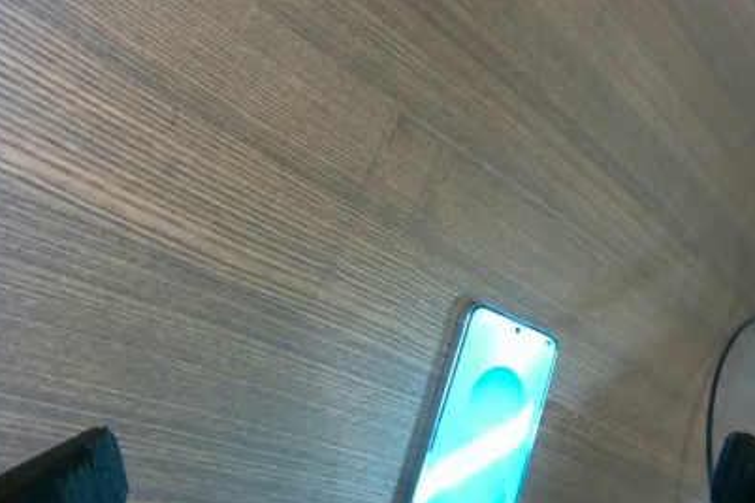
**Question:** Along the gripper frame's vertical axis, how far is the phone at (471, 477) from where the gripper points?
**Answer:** 166 mm down

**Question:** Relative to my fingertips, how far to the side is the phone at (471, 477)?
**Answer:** 22 mm to the right

